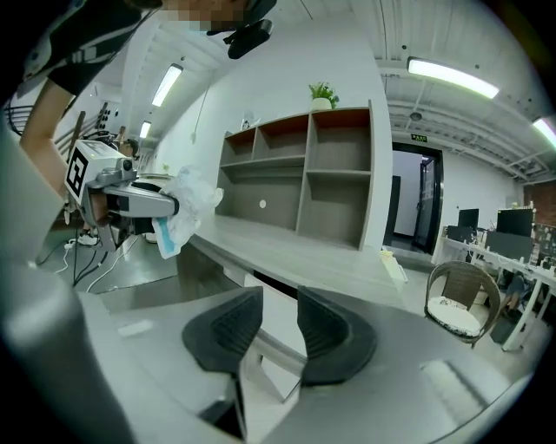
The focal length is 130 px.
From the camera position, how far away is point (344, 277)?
0.725ft

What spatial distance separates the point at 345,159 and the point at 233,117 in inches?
40.16

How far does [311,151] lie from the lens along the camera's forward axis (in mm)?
516

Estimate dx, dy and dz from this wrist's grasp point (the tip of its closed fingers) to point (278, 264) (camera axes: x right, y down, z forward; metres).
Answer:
(0.010, 0.030, 0.147)

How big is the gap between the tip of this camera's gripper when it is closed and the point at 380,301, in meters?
0.18

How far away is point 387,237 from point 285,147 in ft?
14.26

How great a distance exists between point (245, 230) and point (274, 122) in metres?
0.56

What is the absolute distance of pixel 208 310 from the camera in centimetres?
6.2

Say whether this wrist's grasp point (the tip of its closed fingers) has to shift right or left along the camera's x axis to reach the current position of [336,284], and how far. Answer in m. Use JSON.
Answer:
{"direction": "right", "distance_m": 0.108}

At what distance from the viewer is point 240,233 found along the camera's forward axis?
0.47 m

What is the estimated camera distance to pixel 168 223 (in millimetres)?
139

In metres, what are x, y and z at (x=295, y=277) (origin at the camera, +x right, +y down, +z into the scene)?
(0.032, 0.092, 0.213)

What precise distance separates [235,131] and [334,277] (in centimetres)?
118.1

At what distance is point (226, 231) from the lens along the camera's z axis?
47.5 centimetres

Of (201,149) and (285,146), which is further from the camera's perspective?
(201,149)

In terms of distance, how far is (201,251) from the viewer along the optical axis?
0.43 m

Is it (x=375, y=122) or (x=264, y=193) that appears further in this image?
(x=264, y=193)

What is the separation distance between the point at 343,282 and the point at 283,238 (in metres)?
0.29

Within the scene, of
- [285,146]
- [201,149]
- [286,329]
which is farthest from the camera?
[201,149]

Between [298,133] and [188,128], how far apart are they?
197.1 centimetres

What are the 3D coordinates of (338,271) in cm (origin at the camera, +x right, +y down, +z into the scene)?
(12.7, 10.1, 24.7)

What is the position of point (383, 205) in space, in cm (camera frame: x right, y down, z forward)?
(44.5, -7.1, 45.8)

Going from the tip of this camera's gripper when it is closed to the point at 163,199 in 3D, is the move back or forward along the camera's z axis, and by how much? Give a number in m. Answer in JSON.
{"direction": "forward", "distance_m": 0.022}

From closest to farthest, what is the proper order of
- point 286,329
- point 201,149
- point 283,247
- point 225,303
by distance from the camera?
point 225,303 < point 286,329 < point 283,247 < point 201,149

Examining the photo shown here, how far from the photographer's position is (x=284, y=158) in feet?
1.81

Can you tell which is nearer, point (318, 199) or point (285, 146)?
point (318, 199)

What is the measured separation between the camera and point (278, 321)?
249 millimetres
